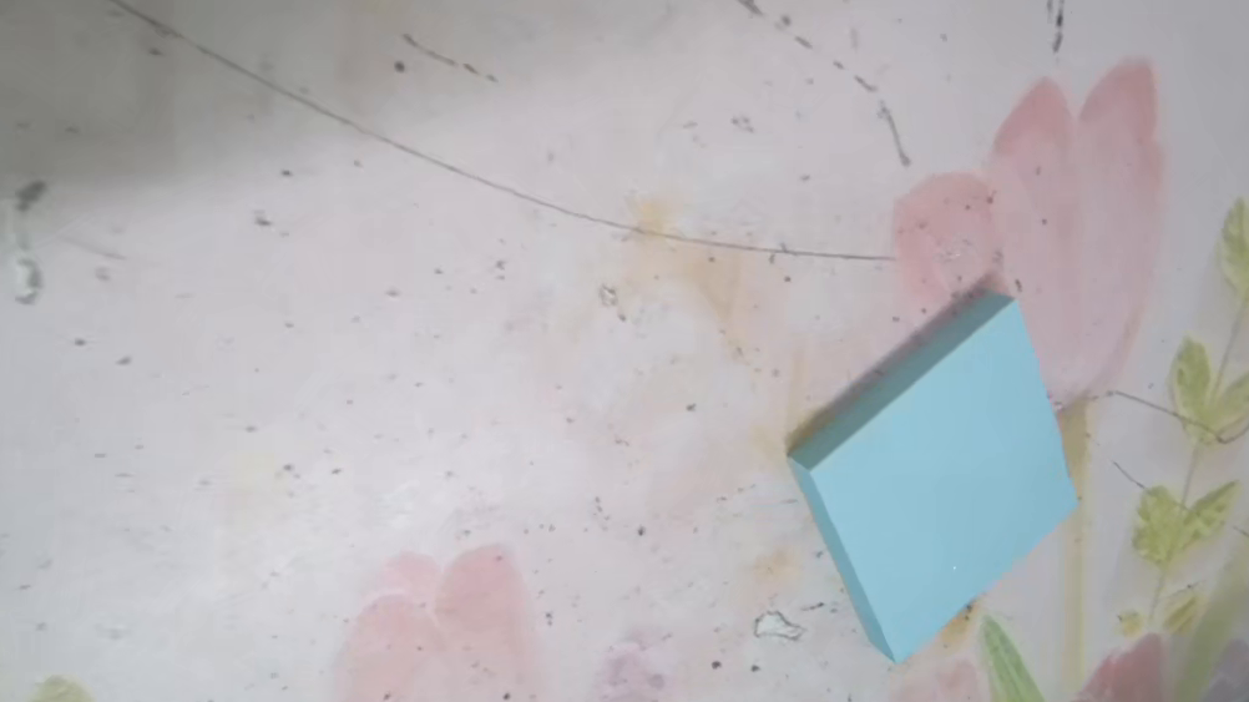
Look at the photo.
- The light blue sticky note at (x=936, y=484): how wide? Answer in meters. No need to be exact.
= 0.08
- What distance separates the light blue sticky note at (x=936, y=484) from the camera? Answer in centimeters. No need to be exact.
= 24
